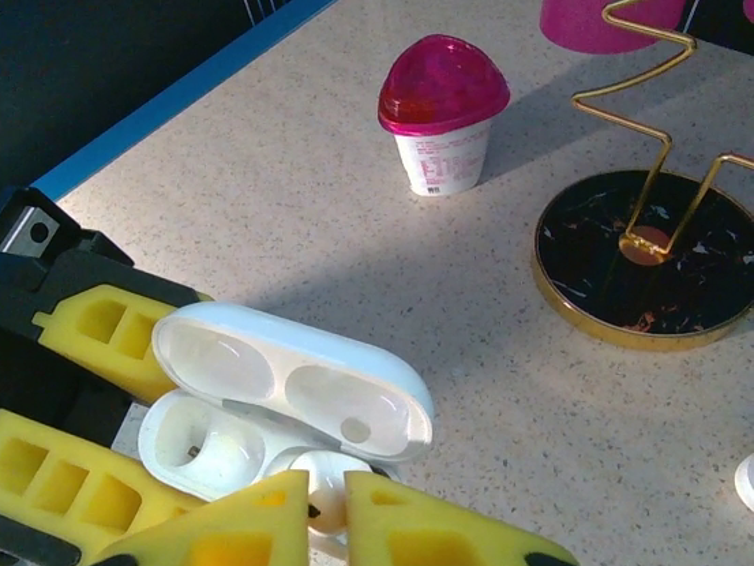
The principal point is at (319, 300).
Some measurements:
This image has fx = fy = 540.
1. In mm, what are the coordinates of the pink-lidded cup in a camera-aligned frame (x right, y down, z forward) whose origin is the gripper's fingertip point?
(89, -169, 302)
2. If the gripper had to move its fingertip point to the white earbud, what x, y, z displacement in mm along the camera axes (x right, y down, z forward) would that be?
(-1, -1, 5)
